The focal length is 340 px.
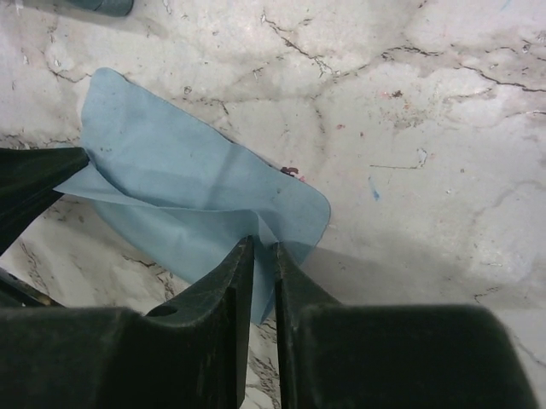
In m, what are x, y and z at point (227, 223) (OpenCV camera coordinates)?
(-0.023, 0.008, 0.158)

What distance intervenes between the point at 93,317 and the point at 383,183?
0.386 ft

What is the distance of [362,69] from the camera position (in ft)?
0.41

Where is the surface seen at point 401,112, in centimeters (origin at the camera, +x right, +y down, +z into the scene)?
(4.7, -3.5, 12.3)

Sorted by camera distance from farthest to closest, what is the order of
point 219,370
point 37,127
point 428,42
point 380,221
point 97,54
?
point 37,127 > point 97,54 > point 380,221 > point 428,42 > point 219,370

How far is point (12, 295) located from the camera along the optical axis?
249mm

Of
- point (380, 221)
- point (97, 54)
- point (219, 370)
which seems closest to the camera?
point (219, 370)

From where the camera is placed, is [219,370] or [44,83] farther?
[44,83]

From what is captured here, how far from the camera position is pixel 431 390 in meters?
0.03

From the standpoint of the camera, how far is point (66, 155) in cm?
16.7

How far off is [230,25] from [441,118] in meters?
0.09

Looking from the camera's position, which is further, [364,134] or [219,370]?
[364,134]

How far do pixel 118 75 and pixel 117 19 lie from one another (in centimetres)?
2.5

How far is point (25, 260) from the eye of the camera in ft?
0.74

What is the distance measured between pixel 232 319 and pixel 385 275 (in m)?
0.08

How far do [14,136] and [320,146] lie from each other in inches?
7.39

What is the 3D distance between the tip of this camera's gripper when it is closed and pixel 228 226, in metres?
0.02

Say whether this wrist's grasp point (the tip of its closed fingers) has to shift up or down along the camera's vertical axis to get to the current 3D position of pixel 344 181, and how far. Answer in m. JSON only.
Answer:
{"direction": "up", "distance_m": 0.030}

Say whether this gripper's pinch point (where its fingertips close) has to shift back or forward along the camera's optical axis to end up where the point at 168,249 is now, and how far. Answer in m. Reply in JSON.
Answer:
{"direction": "forward", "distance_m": 0.023}

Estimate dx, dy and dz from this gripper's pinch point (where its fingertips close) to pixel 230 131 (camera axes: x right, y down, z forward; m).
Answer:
(-0.014, -0.053, 0.000)

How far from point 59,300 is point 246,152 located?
0.18m

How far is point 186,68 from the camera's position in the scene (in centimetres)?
14.9

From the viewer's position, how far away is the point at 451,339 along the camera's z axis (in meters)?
0.03

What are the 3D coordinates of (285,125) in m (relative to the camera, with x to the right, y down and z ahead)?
(0.004, -0.034, 0.140)

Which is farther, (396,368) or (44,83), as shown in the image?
(44,83)

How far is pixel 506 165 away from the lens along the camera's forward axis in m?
0.12

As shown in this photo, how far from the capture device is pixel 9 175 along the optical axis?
147 mm
